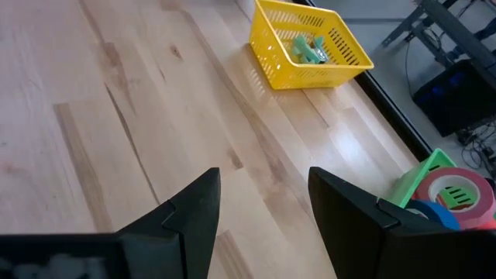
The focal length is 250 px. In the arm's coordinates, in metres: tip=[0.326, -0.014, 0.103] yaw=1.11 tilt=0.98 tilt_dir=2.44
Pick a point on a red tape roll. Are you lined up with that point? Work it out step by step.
Red tape roll: at (445, 177)
Going straight down, the gripper lands at: (208, 236)
Offset right in the image ≈ 0.253 m
Offset up in the image ≈ 0.072 m
Image right, in the arm's axes = (cos(yaw), sin(yaw)) = (cos(1.11), sin(1.11)) = (0.445, 0.896)
Image up, in the arm's axes = (-sin(yaw), cos(yaw)) = (-0.896, 0.445)
Move = offset right * image right + offset up * image up = 0.253 * (0.445, 0.896) + 0.072 * (-0.896, 0.445) = (0.048, 0.259) m
Goal = tip + move = (0.326, -0.014) + (0.048, 0.259) = (0.374, 0.245) m
Length of the move = sqrt(0.048^2 + 0.259^2) = 0.263 m
Lined up (within 0.02 m)? 0.263 >= 0.02, so no
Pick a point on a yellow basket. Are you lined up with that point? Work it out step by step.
Yellow basket: at (284, 20)
Going straight down, the gripper lands at: (208, 236)
Offset right in the image ≈ 0.075 m
Offset up in the image ≈ 0.285 m
Image right, in the arm's axes = (cos(yaw), sin(yaw)) = (cos(1.11), sin(1.11)) = (0.445, 0.896)
Image up, in the arm's axes = (-sin(yaw), cos(yaw)) = (-0.896, 0.445)
Move = offset right * image right + offset up * image up = 0.075 * (0.445, 0.896) + 0.285 * (-0.896, 0.445) = (-0.222, 0.194) m
Goal = tip + move = (0.326, -0.014) + (-0.222, 0.194) = (0.104, 0.180) m
Length of the move = sqrt((-0.222)^2 + 0.194^2) = 0.295 m
Lined up (within 0.02 m)? 0.295 >= 0.02, so no
